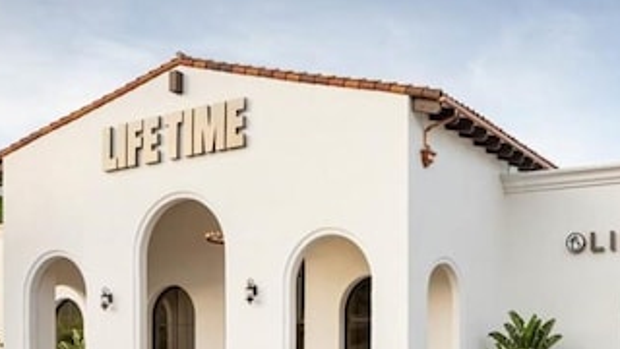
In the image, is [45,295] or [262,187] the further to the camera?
[45,295]

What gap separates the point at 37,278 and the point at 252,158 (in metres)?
6.74

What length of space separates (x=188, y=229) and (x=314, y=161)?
6471 millimetres

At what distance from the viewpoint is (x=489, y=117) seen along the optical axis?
18.9 meters

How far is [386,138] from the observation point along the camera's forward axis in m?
16.7

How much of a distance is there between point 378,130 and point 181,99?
4996 mm

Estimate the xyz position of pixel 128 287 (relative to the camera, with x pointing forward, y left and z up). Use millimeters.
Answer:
(19661, 3865, -2426)

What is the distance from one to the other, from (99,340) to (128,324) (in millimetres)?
881

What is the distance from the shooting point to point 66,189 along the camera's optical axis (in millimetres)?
21299

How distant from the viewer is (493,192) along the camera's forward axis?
19.7 metres

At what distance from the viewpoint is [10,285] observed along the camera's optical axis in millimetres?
21891

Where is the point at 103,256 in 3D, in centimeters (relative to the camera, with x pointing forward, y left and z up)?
(2028, 452, -182)

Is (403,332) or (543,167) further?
(543,167)

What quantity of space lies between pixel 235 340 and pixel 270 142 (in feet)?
13.0

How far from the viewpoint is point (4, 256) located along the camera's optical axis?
871 inches

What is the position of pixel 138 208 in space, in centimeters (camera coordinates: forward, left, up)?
(1996, 369, -74)

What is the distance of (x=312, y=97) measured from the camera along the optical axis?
1773 cm

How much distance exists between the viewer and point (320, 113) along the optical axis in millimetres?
17611

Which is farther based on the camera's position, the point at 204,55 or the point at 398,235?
the point at 204,55

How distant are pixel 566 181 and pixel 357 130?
5121mm

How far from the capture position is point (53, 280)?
22.1 m
